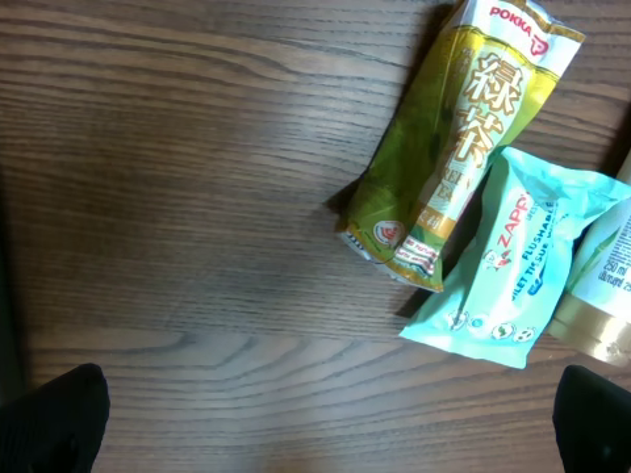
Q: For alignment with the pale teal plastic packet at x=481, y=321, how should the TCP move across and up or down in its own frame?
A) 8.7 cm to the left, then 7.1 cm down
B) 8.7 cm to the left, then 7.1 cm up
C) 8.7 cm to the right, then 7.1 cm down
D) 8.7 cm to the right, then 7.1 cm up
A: C) 8.7 cm to the right, then 7.1 cm down
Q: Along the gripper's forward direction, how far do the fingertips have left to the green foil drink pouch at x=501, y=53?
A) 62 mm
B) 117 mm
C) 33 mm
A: B) 117 mm
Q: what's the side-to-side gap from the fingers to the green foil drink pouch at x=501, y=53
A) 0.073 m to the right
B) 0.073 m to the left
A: A) 0.073 m to the right
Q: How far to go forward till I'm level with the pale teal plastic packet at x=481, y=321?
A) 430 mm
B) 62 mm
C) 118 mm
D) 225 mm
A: C) 118 mm
